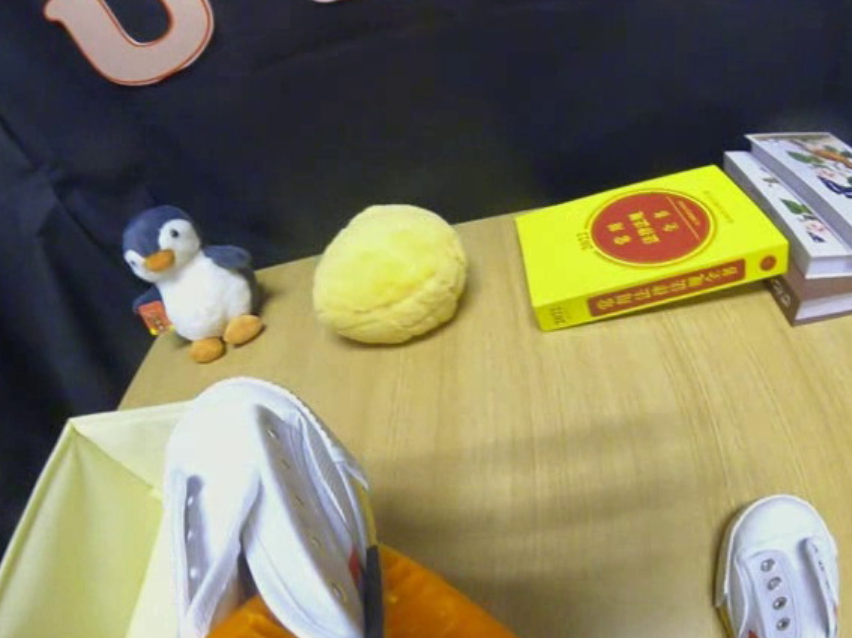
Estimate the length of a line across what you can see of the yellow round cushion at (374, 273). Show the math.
True size ≈ 15.1 cm
Opposite edges: (314, 273), (465, 273)
Size in the image = 465 − 314 = 151 px
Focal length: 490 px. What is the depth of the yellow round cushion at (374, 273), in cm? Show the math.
Depth = focal length × true size ÷ size in the image = 490 × 15.1 ÷ 151 = 49.0 cm
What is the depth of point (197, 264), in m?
0.581
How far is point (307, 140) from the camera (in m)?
0.667
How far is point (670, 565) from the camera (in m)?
0.258
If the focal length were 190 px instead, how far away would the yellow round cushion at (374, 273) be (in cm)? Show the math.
Depth = focal length × true size ÷ size in the image = 190 × 15.1 ÷ 151 = 19.0 cm
